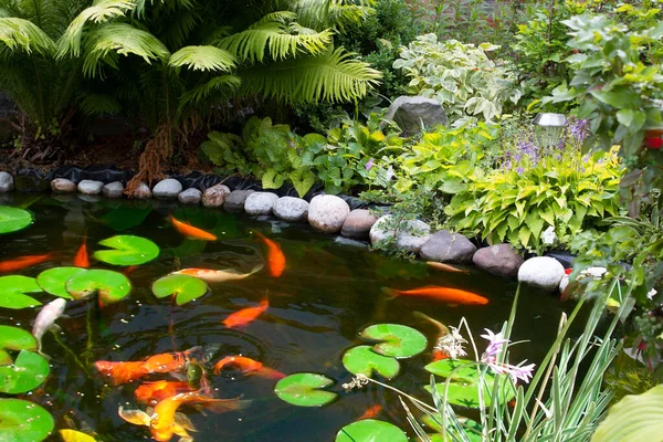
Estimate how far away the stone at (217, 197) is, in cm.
514.1
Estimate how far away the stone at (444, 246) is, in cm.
410.9
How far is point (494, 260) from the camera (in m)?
3.959
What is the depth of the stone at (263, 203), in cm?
493.8
